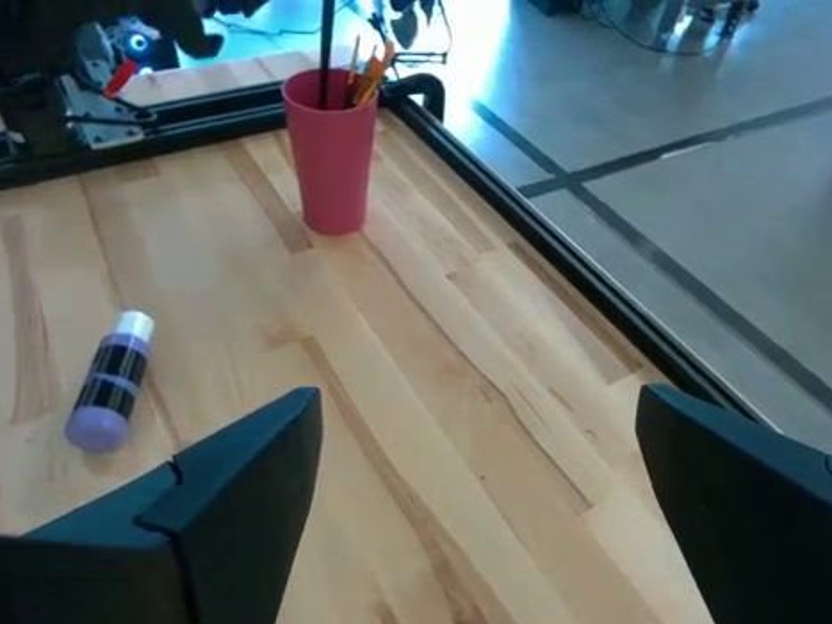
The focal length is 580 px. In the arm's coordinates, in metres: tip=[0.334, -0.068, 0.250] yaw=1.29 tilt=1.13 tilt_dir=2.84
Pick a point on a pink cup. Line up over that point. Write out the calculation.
Pink cup: pixel (328, 132)
Going straight down, the gripper lands: below the image
Error right in the image ~ -0.092 m
Error up in the image ~ 0.360 m
Image right, in the arm's axes = (cos(yaw), sin(yaw)) = (cos(1.29), sin(1.29)) = (0.277, 0.961)
Image up, in the arm's axes = (-sin(yaw), cos(yaw)) = (-0.961, 0.277)
Move = error right * image right + error up * image up = -0.092 * (0.277, 0.961) + 0.360 * (-0.961, 0.277) = (-0.371, 0.011) m
Goal = tip + move = (0.334, -0.068) + (-0.371, 0.011) = (-0.037, -0.057) m
Distance to move = sqrt((-0.371)**2 + 0.011**2) = 0.371 m
Lined up before moving (within 0.02 m)? 0.371 >= 0.02, so no
